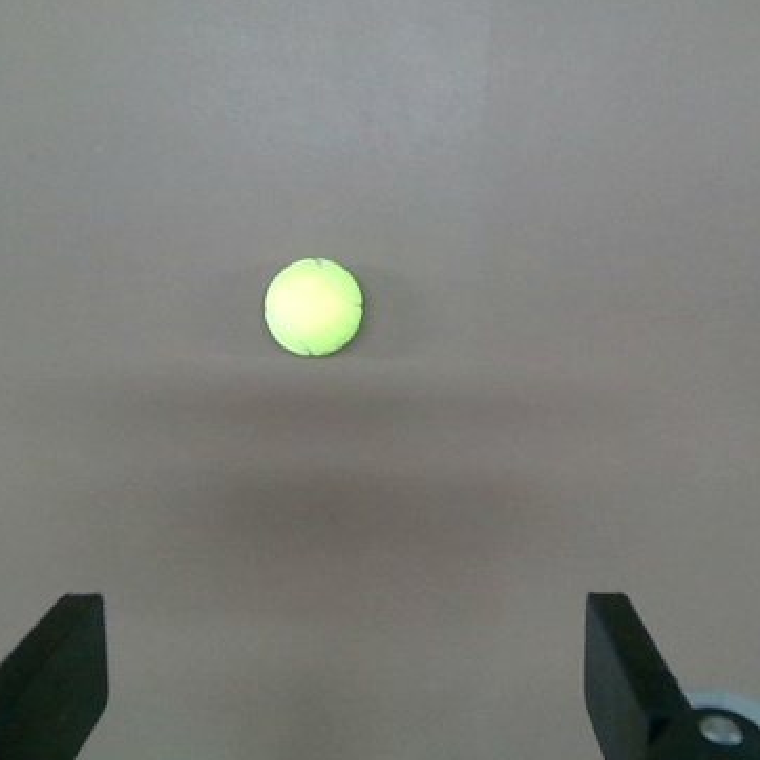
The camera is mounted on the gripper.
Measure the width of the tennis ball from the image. The real-world width of the tennis ball is close to 64 mm.
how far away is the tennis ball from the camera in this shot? The camera's distance to the tennis ball comes out to 536 mm.
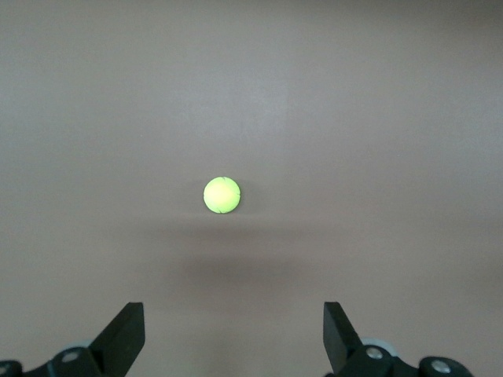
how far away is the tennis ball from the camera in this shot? The camera's distance to the tennis ball comes out to 536 mm.
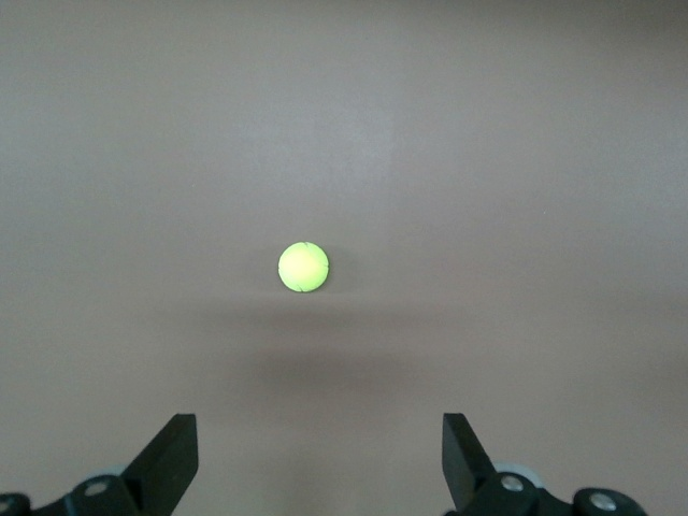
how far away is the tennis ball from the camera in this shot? The camera's distance to the tennis ball comes out to 536 mm.
